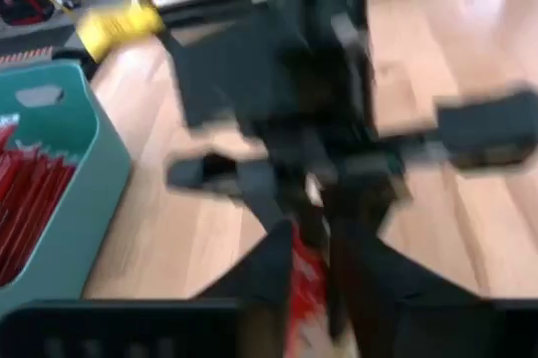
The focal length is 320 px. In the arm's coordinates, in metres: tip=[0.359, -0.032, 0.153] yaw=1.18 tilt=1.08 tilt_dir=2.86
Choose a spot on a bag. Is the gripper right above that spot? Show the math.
Bag: at (307, 283)
Where the gripper would land: (330, 303)
Error right in the image ≈ -0.009 m
Error up in the image ≈ 0.005 m
Image right, in the arm's axes = (cos(yaw), sin(yaw)) = (cos(1.18), sin(1.18)) = (0.381, 0.925)
Image up, in the arm's axes = (-sin(yaw), cos(yaw)) = (-0.925, 0.381)
Move = error right * image right + error up * image up = -0.009 * (0.381, 0.925) + 0.005 * (-0.925, 0.381) = (-0.008, -0.006) m
New position = tip + move = (0.359, -0.032) + (-0.008, -0.006) = (0.351, -0.038) m
Length of the move = sqrt((-0.008)^2 + (-0.006)^2) = 0.010 m
Lined up (within 0.02 m)? 0.010 < 0.02, so yes
